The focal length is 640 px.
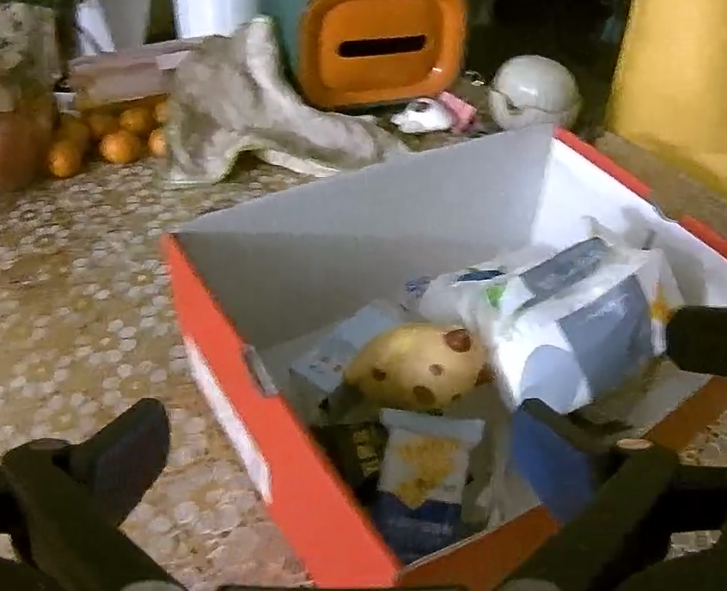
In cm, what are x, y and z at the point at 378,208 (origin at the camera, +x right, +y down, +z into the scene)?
(0.9, -5.2, 38.4)

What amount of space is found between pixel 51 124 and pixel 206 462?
38.4 cm

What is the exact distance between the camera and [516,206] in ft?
1.496

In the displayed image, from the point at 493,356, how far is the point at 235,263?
14.6 centimetres

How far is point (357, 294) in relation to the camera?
1.371 ft

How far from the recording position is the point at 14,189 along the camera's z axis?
52.4 cm

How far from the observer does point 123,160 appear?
0.564m

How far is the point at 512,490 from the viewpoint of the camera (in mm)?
322

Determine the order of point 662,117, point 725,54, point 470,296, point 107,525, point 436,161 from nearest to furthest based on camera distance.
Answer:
point 107,525 → point 470,296 → point 436,161 → point 725,54 → point 662,117

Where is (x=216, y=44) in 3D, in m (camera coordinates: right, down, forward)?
(-0.153, -0.262, 0.626)

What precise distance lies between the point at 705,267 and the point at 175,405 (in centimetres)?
32.9

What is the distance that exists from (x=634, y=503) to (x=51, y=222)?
0.522 m

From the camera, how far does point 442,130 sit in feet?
2.082

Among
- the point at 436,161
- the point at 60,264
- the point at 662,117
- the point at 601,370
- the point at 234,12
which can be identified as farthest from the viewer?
the point at 234,12

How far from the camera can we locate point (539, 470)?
0.120 meters

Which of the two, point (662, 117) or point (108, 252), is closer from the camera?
point (108, 252)

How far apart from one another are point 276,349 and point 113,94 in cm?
36.2

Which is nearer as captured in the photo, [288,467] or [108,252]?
[288,467]

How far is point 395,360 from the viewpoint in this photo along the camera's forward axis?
315 millimetres

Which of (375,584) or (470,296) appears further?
(470,296)

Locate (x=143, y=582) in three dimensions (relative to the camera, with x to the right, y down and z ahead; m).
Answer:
(-0.024, 0.032, 0.063)

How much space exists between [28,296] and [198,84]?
10.93 inches

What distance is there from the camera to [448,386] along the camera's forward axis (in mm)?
300
